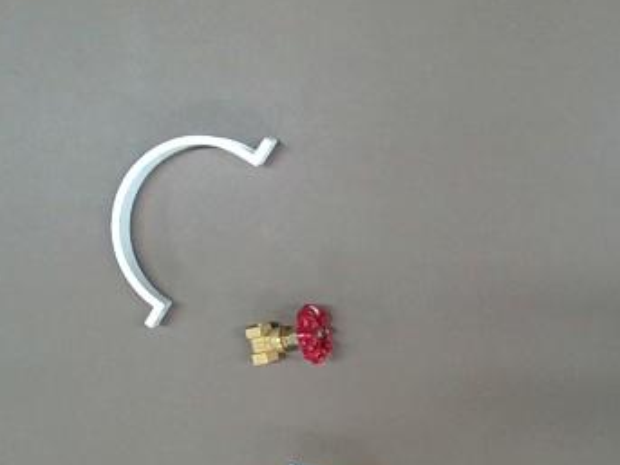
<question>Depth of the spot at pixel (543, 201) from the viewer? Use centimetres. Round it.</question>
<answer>61 cm</answer>
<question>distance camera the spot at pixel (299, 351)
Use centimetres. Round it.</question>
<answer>64 cm</answer>
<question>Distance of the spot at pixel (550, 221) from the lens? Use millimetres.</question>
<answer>606 mm</answer>
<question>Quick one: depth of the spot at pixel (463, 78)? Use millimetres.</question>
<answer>611 mm</answer>
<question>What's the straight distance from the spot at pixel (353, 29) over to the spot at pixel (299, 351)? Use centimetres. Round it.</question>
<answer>29 cm</answer>
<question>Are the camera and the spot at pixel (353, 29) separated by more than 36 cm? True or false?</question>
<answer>true</answer>
